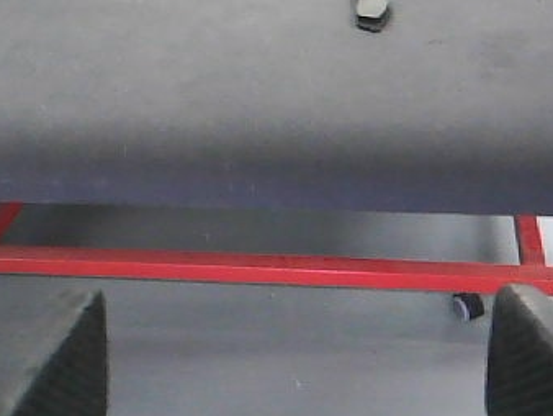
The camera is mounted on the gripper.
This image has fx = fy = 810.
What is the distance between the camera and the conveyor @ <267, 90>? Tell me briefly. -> It's roughly 715 millimetres from the lens.
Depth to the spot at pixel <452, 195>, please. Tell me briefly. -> About 639 millimetres from the camera.
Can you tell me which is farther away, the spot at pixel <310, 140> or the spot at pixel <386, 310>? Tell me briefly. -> The spot at pixel <386, 310> is farther.
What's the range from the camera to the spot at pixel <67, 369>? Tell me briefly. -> About 103 millimetres.
